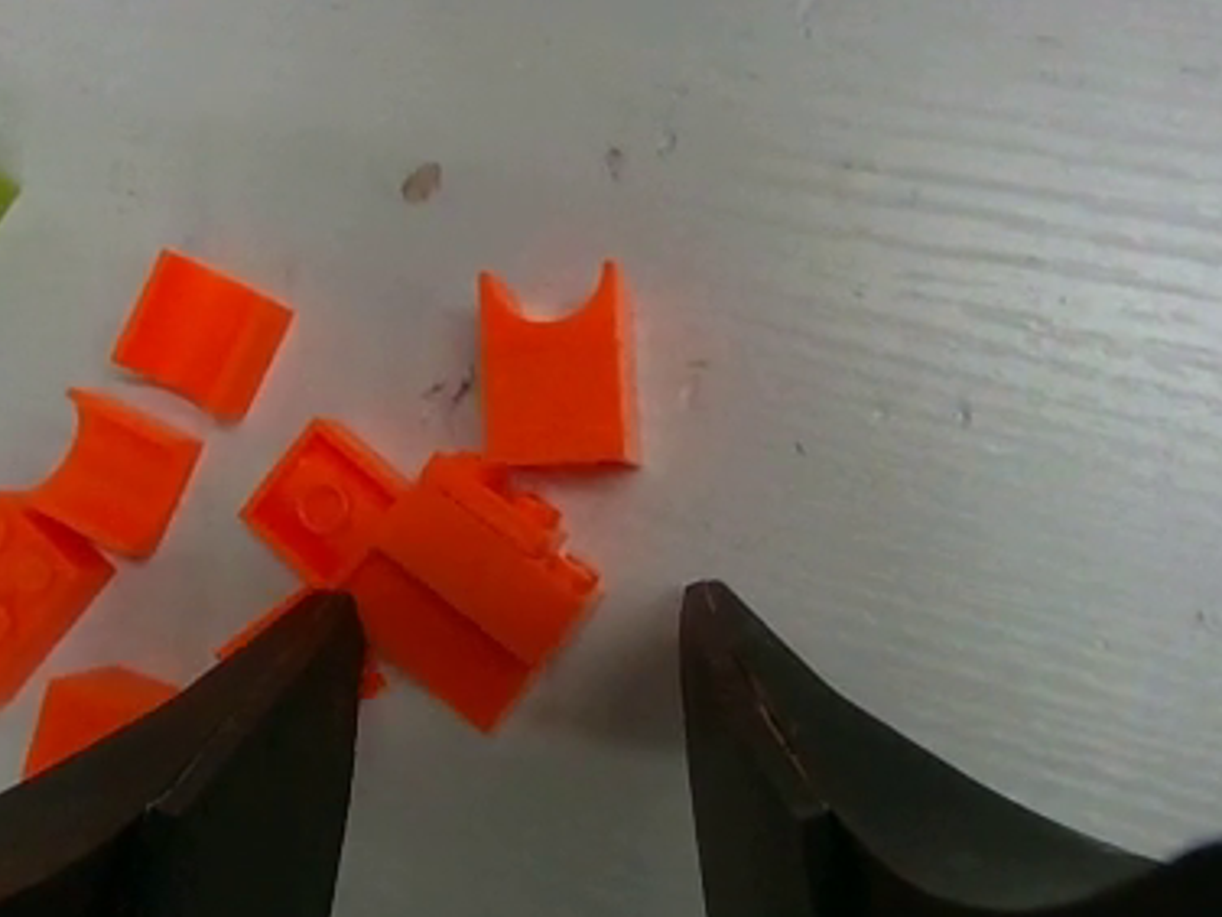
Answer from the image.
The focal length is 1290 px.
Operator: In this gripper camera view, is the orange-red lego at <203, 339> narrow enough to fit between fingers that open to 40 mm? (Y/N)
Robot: Y.
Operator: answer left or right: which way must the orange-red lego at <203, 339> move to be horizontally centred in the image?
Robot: right
